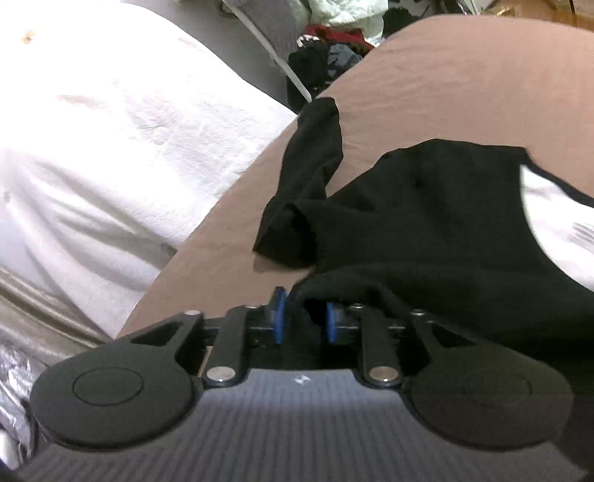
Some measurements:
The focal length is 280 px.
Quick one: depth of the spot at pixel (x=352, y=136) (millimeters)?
407
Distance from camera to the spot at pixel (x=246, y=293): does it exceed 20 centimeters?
Yes.
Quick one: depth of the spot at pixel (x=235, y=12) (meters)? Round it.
0.58
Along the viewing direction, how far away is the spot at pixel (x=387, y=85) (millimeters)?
435
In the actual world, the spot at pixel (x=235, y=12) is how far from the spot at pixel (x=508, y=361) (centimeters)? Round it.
89
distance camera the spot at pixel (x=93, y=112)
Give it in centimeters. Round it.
49
